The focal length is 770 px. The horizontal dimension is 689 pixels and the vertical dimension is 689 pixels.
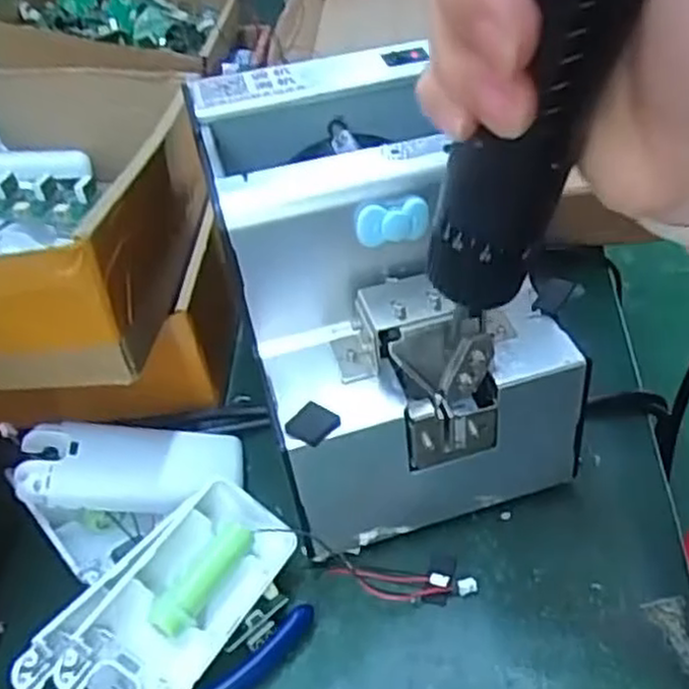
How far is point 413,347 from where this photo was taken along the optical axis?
291 millimetres

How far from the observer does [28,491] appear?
0.34 metres

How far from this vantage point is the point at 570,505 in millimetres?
342

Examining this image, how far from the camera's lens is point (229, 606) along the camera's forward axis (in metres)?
0.31

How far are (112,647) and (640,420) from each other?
0.26 metres

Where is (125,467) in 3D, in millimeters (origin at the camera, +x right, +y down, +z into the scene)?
(-96, 55, 351)

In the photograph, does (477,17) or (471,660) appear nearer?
(477,17)

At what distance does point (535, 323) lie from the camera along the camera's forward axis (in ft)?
1.05

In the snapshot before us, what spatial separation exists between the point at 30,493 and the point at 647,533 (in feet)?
0.87

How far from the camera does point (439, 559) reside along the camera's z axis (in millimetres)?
326

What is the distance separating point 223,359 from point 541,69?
0.828 ft

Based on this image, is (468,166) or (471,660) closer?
(468,166)

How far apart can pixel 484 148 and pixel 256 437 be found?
0.734 feet

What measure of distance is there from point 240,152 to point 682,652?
282 mm

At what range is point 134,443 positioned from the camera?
36.2cm

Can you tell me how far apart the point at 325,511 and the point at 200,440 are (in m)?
0.09

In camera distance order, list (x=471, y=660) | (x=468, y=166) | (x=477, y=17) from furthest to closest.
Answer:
1. (x=471, y=660)
2. (x=468, y=166)
3. (x=477, y=17)

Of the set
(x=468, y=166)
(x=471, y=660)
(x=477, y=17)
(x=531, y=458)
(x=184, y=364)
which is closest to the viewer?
(x=477, y=17)

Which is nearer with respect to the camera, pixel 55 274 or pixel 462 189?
pixel 462 189

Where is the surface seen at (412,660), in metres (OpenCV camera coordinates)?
(0.027, 0.125, 0.298)

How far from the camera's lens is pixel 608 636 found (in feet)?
0.95

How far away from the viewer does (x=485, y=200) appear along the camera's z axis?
0.22 m

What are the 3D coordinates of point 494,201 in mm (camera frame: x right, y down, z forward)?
(43, -40, 216)
